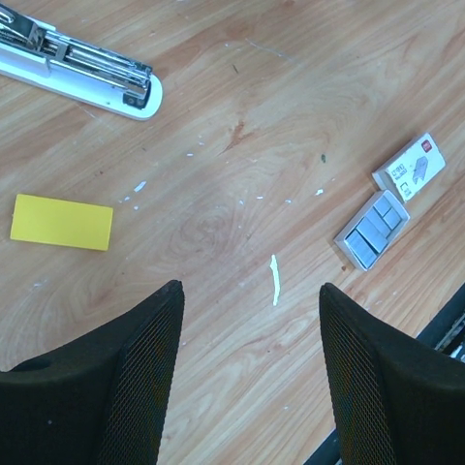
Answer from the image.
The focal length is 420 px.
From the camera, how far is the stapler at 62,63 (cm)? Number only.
22.2

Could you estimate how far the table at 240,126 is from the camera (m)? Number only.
0.284

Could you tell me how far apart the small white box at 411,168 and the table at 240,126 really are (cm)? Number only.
13.3

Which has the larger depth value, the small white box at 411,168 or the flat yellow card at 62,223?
small white box

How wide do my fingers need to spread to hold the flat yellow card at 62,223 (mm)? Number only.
25

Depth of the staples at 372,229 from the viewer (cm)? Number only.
30.3

